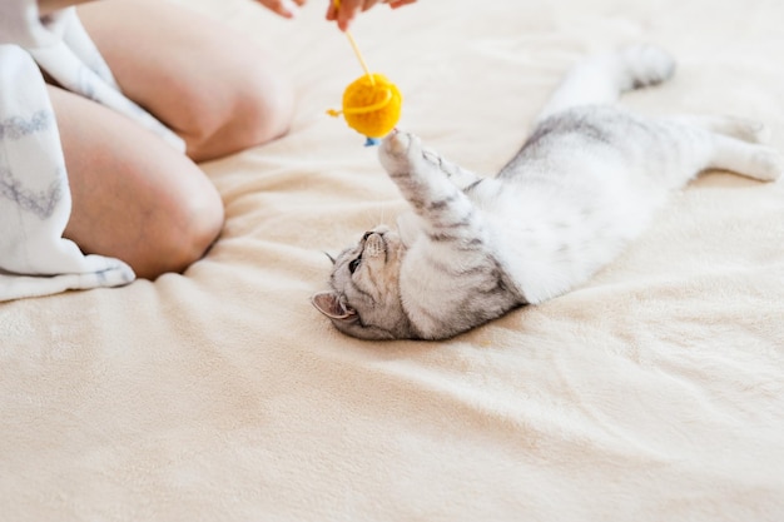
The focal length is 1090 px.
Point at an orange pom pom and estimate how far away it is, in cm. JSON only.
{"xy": [371, 105], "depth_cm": 91.1}
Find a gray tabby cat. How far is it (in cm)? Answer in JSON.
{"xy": [531, 208], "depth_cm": 111.3}
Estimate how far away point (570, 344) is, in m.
0.96
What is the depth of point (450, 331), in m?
1.02
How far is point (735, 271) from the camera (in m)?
1.00
